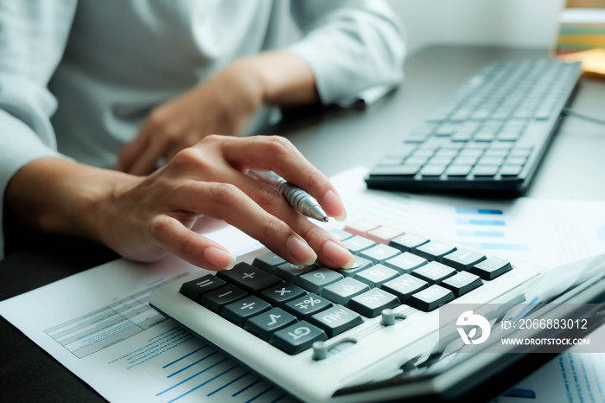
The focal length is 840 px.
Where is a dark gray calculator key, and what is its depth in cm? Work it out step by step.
Pixel: (248, 278)
Endpoints: (217, 272), (280, 282)
Apparent size = √((280 − 217)² + (282 − 272)²) = 64 px
Physical size ≈ 3.2 cm
Depth = focal length × physical size ÷ apparent size = 840 × 3.2 ÷ 64 = 42.0 cm
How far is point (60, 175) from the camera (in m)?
0.542
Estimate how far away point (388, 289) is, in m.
0.404
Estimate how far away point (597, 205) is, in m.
0.519
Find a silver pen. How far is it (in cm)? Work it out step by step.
Pixel: (292, 195)
Endpoints: (251, 169), (327, 219)
Apparent size = √((327 − 251)² + (219 − 169)²) = 91 px
Physical size ≈ 5.0 cm
Depth = focal length × physical size ÷ apparent size = 840 × 5.0 ÷ 91 = 46.2 cm
